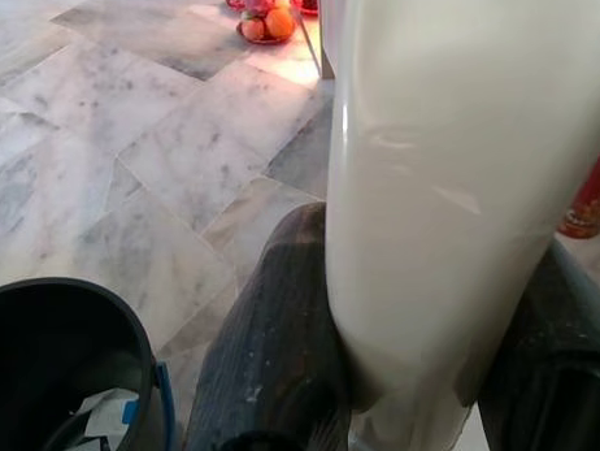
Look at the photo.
The photo places pixel (16,108) at a depth of 1.3 m.
Of pixel (168,113) and pixel (556,44), the one nearer the lens is pixel (556,44).
In this image, the depth of pixel (38,135) is roughly 1.2 m.
Pixel (185,104) is at a depth of 1.3 m.
Measured in 3D, the distance from pixel (238,203) to pixel (556,44) is 1.0 m.
The camera is separated from pixel (251,87) by 1.3 m.
